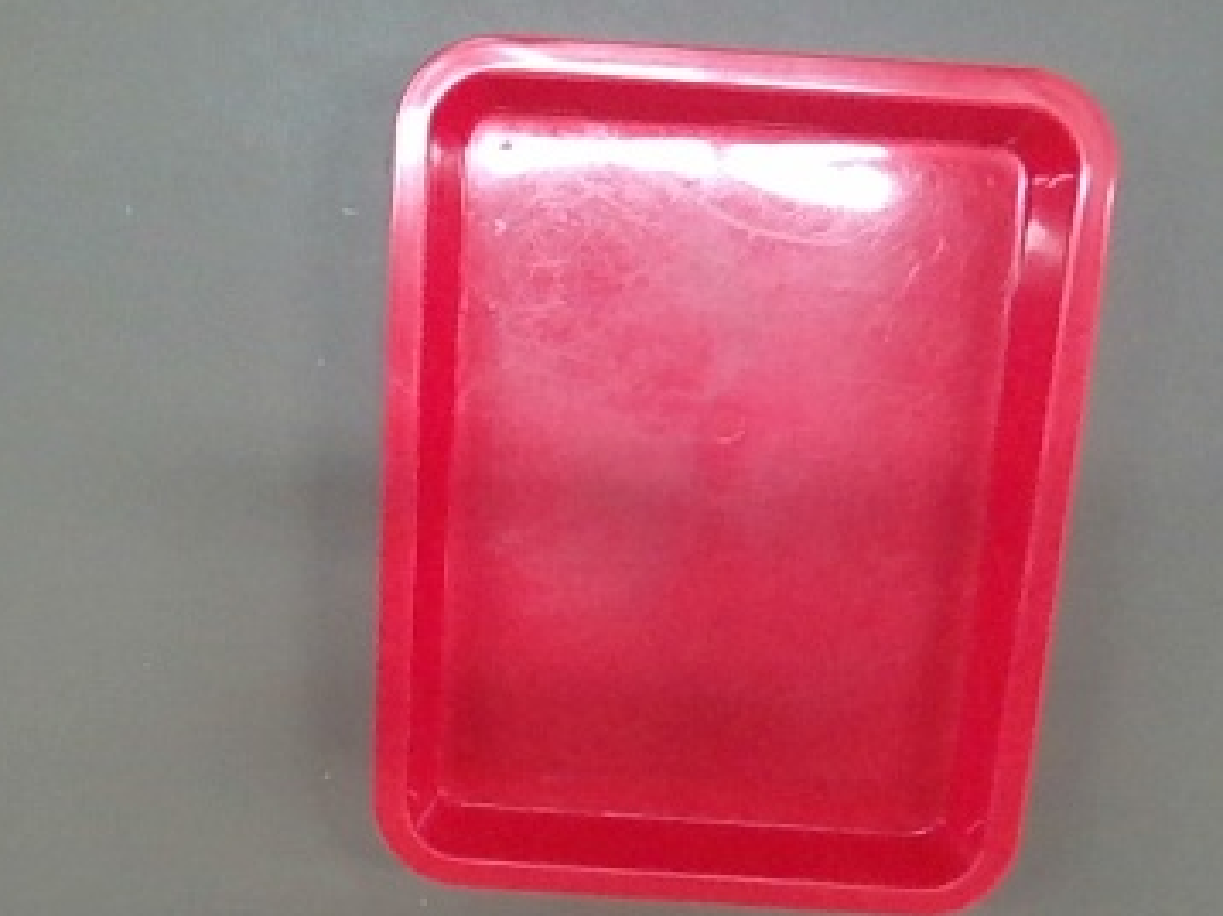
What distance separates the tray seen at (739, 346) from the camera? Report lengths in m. Looks like 0.52 m.
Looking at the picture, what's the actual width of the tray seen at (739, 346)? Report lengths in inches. Approximately 10 in.
